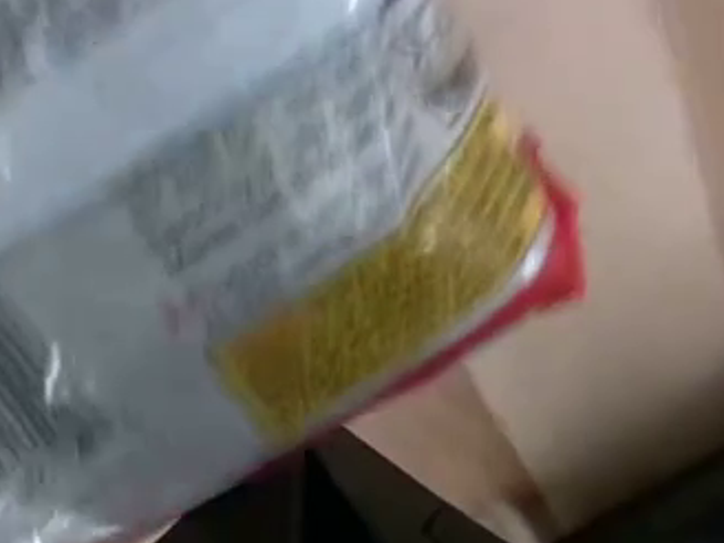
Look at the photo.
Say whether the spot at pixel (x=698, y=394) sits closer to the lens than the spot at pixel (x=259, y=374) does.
no
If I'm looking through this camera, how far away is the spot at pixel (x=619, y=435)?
13.5 cm
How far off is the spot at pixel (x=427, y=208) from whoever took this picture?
6.3 cm
